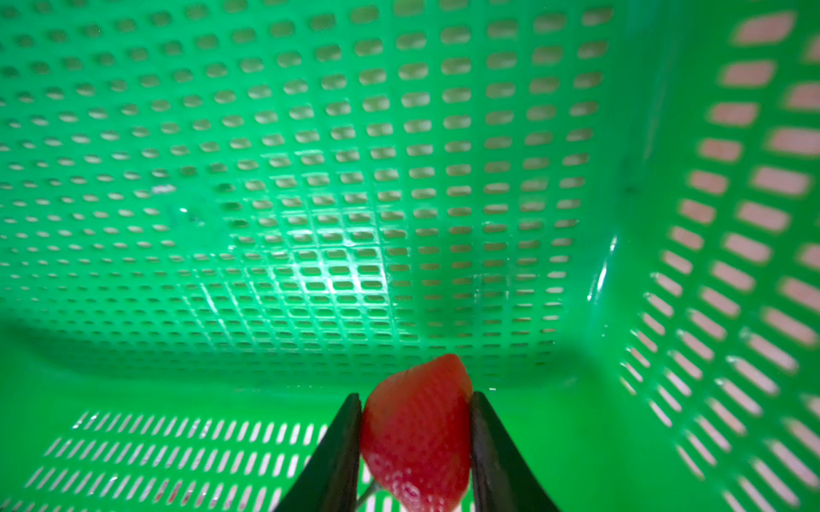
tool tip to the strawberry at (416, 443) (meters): 0.012
